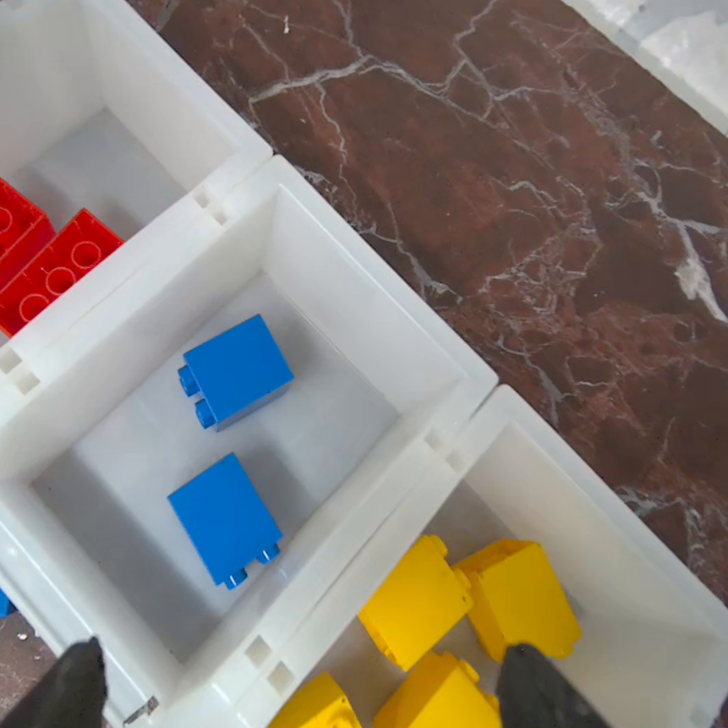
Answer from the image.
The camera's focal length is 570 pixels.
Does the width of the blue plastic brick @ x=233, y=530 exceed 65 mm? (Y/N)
N
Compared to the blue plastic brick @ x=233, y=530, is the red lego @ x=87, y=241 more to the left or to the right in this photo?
Left
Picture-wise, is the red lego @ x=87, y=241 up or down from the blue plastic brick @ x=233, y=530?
Up
